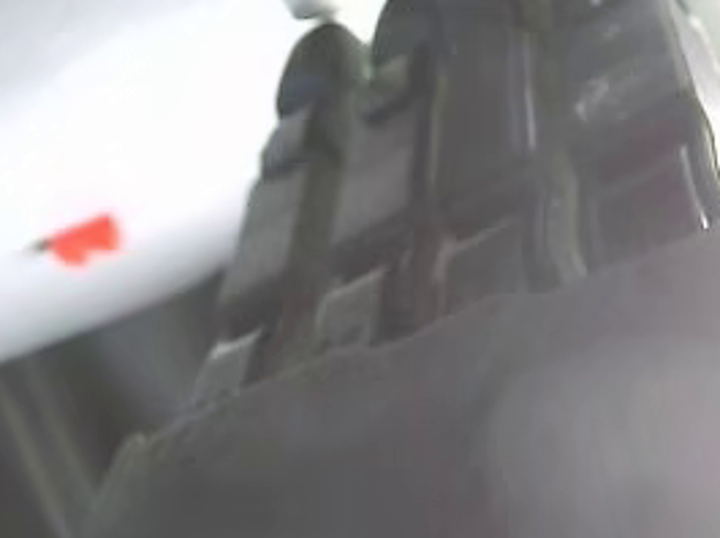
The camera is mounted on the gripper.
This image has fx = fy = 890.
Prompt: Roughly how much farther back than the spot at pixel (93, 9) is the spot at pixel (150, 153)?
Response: Something like 5.7 inches.

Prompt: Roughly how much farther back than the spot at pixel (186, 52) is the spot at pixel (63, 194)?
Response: Something like 3.2 inches.

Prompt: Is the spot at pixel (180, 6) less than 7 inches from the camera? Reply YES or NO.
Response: NO

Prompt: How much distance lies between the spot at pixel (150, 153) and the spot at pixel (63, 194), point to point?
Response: 1.5 inches

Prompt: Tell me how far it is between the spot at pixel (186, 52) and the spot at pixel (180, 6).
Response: I'd say 1.4 inches.

